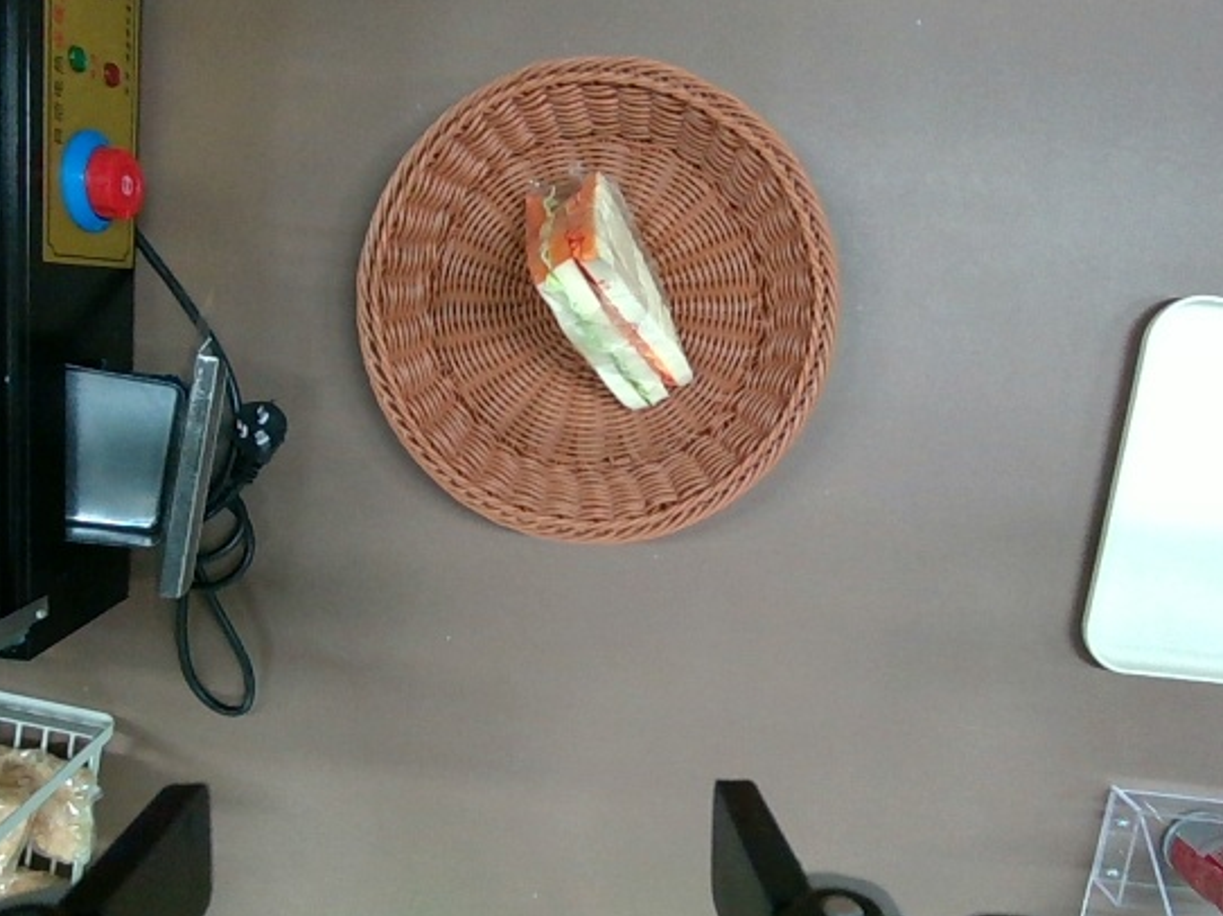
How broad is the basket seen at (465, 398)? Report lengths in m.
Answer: 0.290 metres.
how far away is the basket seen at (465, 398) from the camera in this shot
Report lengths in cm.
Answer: 57.5 centimetres.
